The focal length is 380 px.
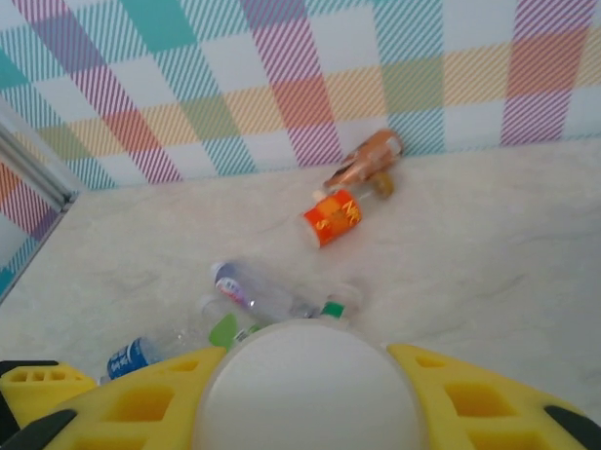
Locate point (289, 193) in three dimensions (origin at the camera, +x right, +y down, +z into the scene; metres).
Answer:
(-0.020, -0.056, 0.683)

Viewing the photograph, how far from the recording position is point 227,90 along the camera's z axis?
2.078ft

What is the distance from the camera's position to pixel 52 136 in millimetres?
783

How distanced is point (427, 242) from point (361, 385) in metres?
0.50

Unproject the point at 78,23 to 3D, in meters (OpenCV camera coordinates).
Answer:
(-0.342, -0.310, 0.582)

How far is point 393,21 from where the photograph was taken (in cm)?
51.1

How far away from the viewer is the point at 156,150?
764 mm

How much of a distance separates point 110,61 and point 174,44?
126mm

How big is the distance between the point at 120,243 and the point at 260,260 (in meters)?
0.30

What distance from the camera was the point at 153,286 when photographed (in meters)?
0.63

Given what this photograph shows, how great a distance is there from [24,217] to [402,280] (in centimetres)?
82.5

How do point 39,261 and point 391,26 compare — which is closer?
point 391,26

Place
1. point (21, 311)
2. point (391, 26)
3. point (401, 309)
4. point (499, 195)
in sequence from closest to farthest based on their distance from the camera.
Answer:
point (401, 309) < point (391, 26) < point (499, 195) < point (21, 311)

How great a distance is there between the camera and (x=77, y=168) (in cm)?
84.3

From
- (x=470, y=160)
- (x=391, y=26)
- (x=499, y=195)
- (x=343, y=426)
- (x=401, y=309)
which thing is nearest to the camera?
(x=343, y=426)

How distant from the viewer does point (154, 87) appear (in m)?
0.65

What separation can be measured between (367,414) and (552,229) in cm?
53.8

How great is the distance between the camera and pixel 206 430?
6.0 cm

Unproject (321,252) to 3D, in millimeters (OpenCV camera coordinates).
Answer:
(31, 42, 577)

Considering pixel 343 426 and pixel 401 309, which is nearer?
pixel 343 426

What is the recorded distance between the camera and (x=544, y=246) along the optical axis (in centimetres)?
48.4

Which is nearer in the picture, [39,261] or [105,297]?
[105,297]

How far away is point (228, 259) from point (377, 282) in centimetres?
24.2
